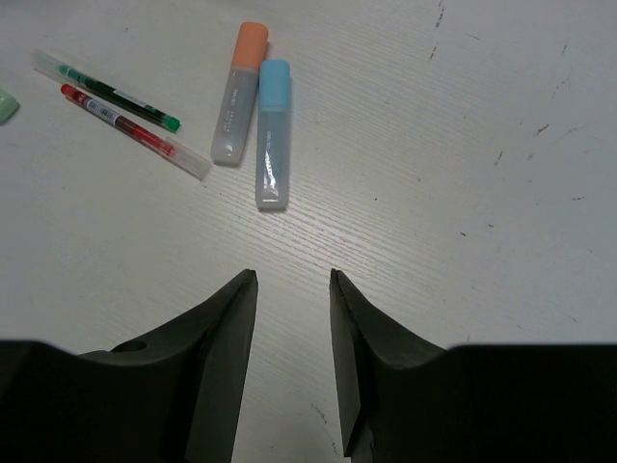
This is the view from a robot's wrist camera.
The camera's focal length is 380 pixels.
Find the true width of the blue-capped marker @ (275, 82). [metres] Best guess: 0.024 m.
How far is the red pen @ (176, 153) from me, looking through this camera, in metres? 0.288 m.
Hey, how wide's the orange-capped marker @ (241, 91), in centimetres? Looks like 2.4 cm.
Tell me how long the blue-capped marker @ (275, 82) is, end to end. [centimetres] 11.8 cm.
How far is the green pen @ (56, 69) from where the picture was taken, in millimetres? Depth: 309 mm.
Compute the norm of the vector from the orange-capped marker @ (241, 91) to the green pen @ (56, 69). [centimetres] Around 16.0 cm.
